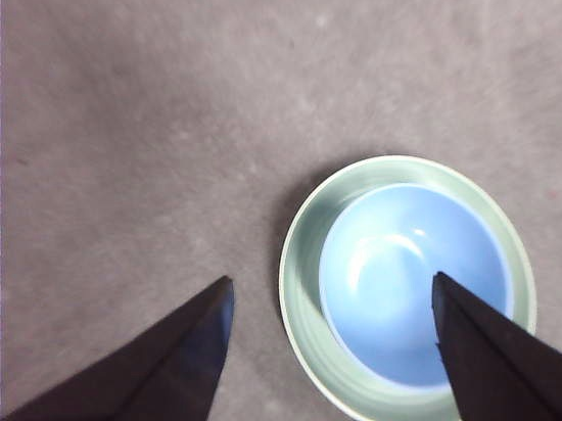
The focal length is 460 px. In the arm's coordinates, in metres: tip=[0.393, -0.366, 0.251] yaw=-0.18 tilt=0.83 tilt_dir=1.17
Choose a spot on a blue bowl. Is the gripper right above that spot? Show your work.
Blue bowl: at (401, 234)
Where the gripper would land: (263, 356)
Offset right in the image ≈ 0.104 m
Offset up in the image ≈ 0.091 m
Image right, in the arm's axes = (cos(yaw), sin(yaw)) = (cos(-0.18), sin(-0.18)) = (0.984, -0.179)
Image up, in the arm's axes = (-sin(yaw), cos(yaw)) = (0.179, 0.984)
Move = offset right * image right + offset up * image up = 0.104 * (0.984, -0.179) + 0.091 * (0.179, 0.984) = (0.119, 0.071) m
New position = tip + move = (0.393, -0.366) + (0.119, 0.071) = (0.512, -0.295) m
Length of the move = sqrt(0.119^2 + 0.071^2) = 0.139 m
Lined up (within 0.02 m)? 0.139 >= 0.02, so no
